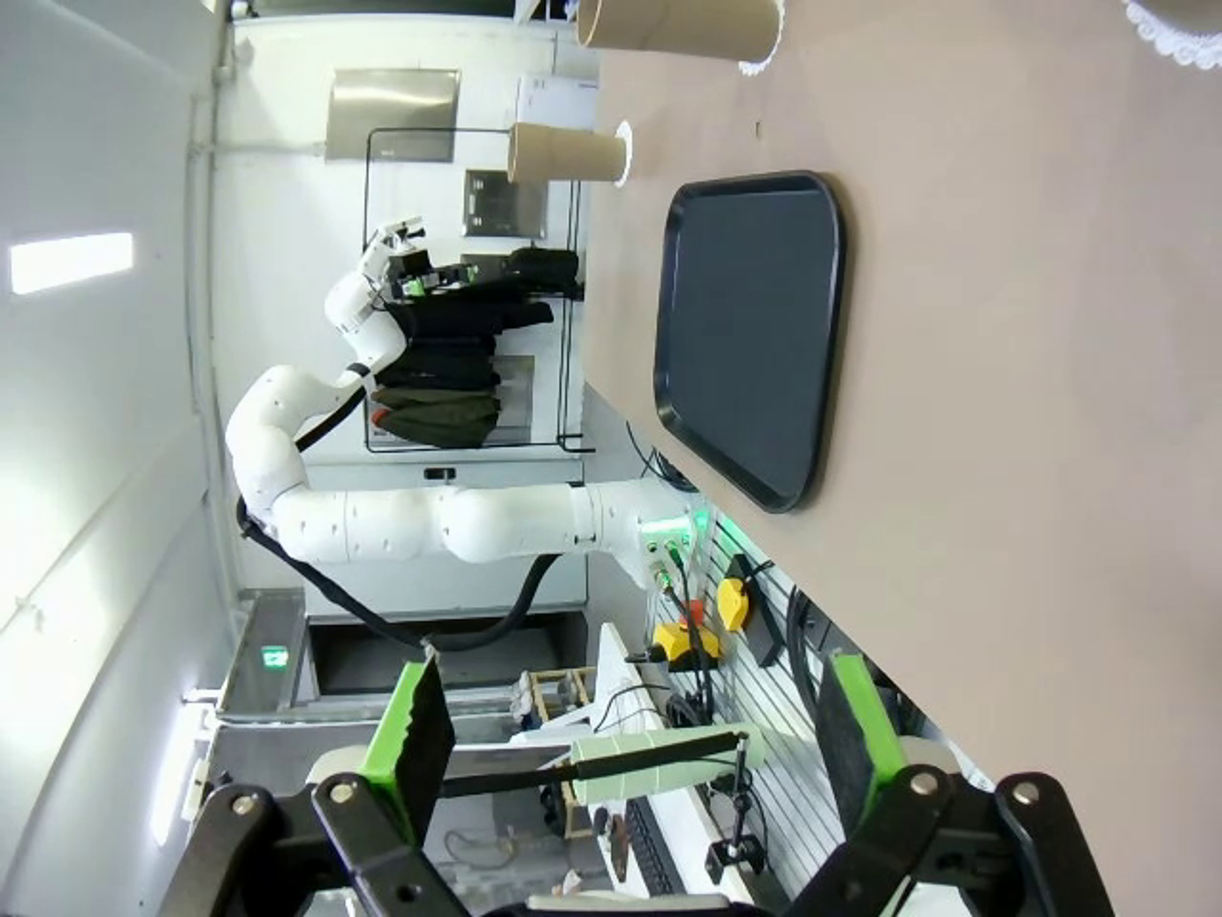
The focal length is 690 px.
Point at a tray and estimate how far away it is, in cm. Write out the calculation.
Pixel: (753, 256)
Opposite edges: (735, 483), (761, 176)
Apparent size = sqrt((761 - 735)^2 + (483 - 176)^2) = 308 px
Actual size: about 26.5 cm
Distance from the camera = focal length * actual size / apparent size = 690 * 26.5 / 308 = 59.4 cm
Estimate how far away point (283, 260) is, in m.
3.839
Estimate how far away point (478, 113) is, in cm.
386.5
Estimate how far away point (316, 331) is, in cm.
402.2
